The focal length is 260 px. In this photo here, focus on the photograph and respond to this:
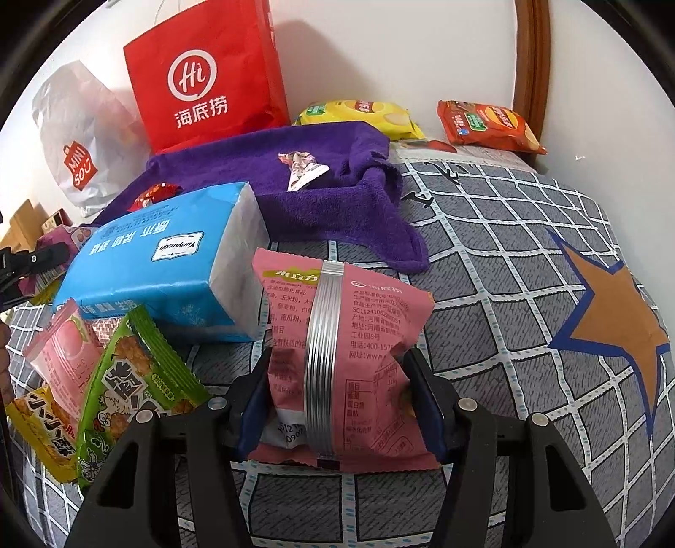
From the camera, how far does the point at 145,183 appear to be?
0.274 meters

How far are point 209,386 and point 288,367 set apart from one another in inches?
2.65

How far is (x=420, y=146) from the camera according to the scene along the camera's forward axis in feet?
1.018

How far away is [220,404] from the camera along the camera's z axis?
0.071 m

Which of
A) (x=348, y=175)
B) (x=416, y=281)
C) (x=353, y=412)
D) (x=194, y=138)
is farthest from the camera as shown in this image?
(x=194, y=138)

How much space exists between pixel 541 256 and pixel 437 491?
0.177 m

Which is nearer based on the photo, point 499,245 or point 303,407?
point 303,407

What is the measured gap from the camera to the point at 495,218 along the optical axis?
190mm

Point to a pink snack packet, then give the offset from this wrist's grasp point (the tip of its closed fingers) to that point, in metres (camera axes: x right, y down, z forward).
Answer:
(342, 362), offset (-0.001, -0.014, -0.054)

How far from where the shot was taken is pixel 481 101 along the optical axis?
0.361m

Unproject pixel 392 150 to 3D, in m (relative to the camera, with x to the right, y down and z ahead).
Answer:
(0.062, -0.172, 0.293)

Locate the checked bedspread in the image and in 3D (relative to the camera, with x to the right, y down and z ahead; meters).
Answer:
(506, 296), at (0.101, 0.006, 0.137)

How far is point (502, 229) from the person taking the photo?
180 millimetres

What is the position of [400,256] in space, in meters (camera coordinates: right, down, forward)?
(0.037, -0.019, 0.160)

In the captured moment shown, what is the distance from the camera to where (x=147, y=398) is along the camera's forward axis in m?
0.078

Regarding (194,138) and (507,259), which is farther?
(194,138)

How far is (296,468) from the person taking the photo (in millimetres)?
90

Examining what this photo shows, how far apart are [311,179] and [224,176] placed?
6.39 inches

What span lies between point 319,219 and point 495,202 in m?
0.170
